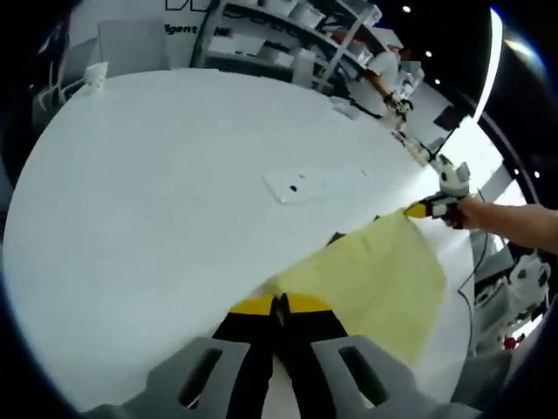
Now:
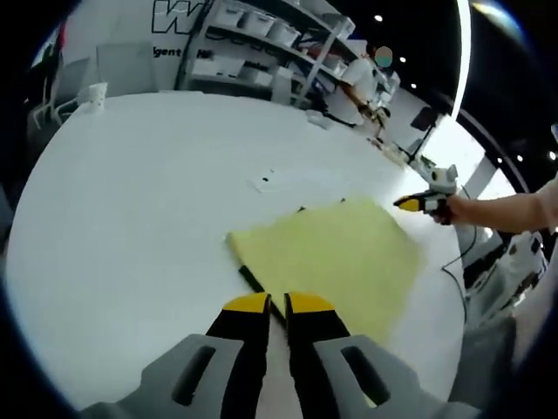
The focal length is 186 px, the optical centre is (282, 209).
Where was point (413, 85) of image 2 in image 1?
[437, 81]
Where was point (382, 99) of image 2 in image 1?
[405, 91]
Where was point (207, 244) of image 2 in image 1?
[218, 292]
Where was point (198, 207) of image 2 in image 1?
[205, 234]
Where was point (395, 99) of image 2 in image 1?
[418, 93]
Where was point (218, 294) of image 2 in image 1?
hidden
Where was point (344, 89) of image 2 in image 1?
[370, 79]
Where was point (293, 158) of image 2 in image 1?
[322, 157]
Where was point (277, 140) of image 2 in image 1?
[303, 132]
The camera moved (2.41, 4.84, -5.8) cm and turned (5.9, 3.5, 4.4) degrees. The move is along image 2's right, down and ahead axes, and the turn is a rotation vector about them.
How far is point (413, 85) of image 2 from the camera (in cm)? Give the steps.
In image 1: (437, 81)
Lens distortion: too large to triangulate
Depth by eye ≈ 348.0 cm
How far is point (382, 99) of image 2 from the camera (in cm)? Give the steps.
In image 1: (405, 91)
Lens distortion: too large to triangulate
Depth by eye ≈ 351.1 cm
